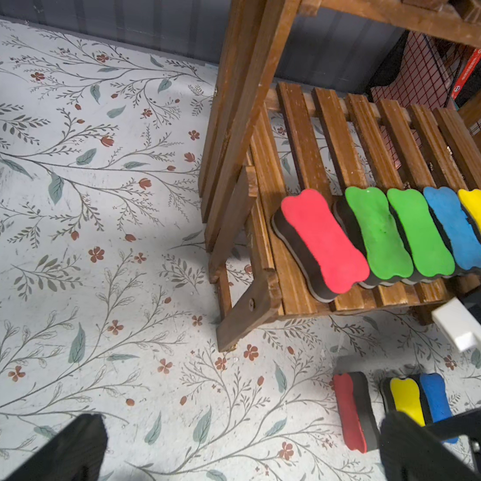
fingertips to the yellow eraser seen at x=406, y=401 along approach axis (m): 0.16
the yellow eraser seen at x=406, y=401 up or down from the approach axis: down
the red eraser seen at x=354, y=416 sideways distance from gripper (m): right 0.12
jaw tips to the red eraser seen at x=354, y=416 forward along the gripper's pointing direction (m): 0.14
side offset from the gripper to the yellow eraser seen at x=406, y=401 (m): right 0.19
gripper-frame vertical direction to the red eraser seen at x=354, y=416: down
